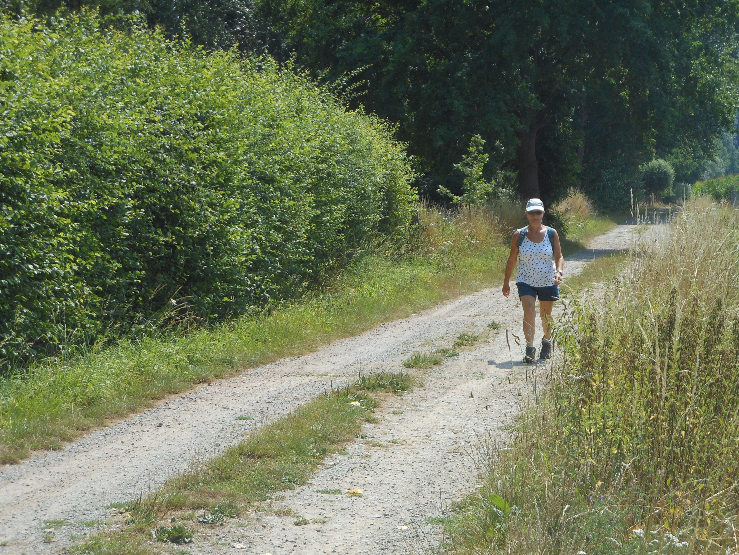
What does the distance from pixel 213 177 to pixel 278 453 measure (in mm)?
8751

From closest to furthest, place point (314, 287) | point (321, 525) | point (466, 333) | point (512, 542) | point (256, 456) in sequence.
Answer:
1. point (512, 542)
2. point (321, 525)
3. point (256, 456)
4. point (466, 333)
5. point (314, 287)

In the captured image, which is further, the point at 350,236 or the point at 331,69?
the point at 331,69

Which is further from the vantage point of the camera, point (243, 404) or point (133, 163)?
point (133, 163)

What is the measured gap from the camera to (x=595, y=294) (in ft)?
92.9

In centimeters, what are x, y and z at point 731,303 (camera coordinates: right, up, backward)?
(310, -22, -1298)

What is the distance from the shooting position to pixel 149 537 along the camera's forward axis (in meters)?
8.47

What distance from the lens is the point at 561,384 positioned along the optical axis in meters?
10.3

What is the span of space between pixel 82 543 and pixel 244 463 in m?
2.72

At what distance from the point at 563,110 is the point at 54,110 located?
1732 inches

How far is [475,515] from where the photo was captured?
8470mm

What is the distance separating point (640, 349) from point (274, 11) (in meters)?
53.2

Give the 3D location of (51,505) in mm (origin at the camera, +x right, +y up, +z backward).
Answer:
(-1979, -1415, -9451)

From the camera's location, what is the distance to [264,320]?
68.2 ft

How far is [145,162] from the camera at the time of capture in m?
17.5

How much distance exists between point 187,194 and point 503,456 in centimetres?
999

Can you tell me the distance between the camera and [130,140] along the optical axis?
16.7 m

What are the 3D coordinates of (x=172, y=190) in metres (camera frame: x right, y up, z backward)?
(-2.34, 1.03, -18.03)

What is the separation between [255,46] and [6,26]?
203ft

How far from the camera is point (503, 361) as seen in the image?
18.5 metres

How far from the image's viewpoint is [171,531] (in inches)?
334

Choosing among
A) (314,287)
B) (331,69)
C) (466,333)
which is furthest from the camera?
(331,69)
